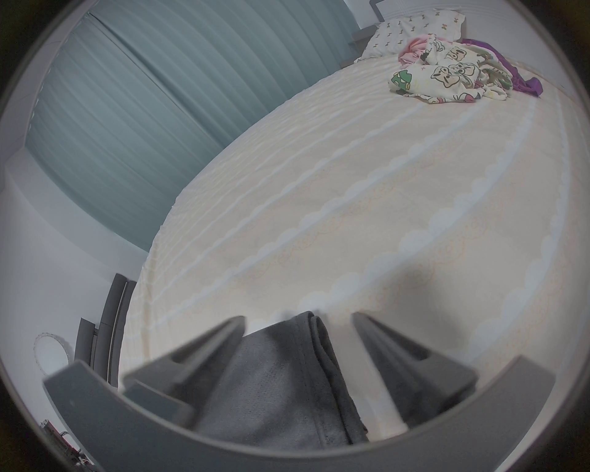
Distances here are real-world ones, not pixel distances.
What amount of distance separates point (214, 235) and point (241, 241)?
95 mm

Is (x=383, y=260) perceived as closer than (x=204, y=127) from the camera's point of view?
Yes

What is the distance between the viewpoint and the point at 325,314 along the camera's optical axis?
10.4cm

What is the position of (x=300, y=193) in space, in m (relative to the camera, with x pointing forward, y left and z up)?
(0.193, -0.007, 0.053)

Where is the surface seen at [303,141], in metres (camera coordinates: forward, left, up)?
(0.278, -0.017, 0.182)

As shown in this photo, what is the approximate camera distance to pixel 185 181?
1.303 meters

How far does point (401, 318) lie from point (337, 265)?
5.8 cm

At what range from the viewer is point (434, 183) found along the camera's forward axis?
10.5 centimetres

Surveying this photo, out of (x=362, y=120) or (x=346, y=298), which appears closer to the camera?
(x=346, y=298)

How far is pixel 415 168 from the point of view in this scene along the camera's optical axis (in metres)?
0.122

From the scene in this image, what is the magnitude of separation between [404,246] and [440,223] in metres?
0.034

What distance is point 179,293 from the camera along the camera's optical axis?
236mm

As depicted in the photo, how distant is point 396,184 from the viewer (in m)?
0.126

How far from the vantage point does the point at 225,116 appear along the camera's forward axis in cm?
102.9

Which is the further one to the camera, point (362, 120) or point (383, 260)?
point (362, 120)

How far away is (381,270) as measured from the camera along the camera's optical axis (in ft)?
0.326

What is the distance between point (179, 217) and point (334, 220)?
67.0 centimetres

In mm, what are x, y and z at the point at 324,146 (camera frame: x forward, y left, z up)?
(227, -47, 140)

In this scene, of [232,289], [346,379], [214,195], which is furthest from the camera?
[214,195]

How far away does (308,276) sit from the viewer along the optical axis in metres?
0.128

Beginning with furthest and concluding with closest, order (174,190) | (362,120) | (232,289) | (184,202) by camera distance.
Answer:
(174,190) > (184,202) > (362,120) > (232,289)

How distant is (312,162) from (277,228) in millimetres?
113

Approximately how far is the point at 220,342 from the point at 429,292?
4.73 inches
